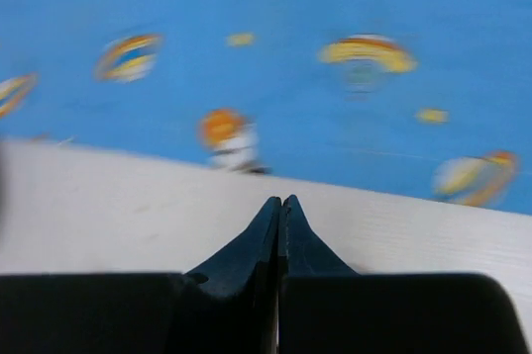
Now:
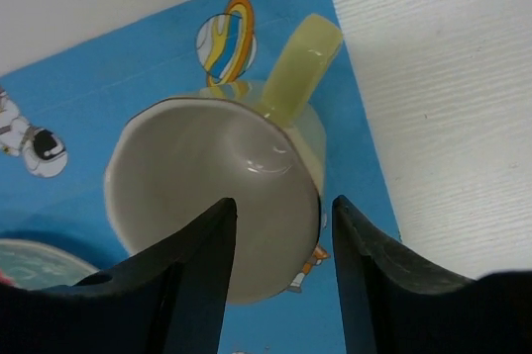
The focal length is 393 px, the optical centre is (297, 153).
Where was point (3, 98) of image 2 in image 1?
out of view
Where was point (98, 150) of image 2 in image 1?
out of view
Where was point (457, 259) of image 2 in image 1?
out of view
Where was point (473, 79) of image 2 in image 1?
out of view
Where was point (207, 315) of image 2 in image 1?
on the gripper
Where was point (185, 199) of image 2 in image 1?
out of view
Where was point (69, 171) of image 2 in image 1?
out of view
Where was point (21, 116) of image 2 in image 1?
out of view
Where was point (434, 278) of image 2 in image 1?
on the gripper
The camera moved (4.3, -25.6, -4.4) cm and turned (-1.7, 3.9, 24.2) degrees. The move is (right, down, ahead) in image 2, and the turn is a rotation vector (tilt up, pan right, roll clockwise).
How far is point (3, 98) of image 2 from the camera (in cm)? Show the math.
In image 1: out of view, so can't triangulate
Depth by eye: about 27.0 cm
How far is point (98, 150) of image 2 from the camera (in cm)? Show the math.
In image 1: out of view, so can't triangulate
Depth by eye: about 27.2 cm
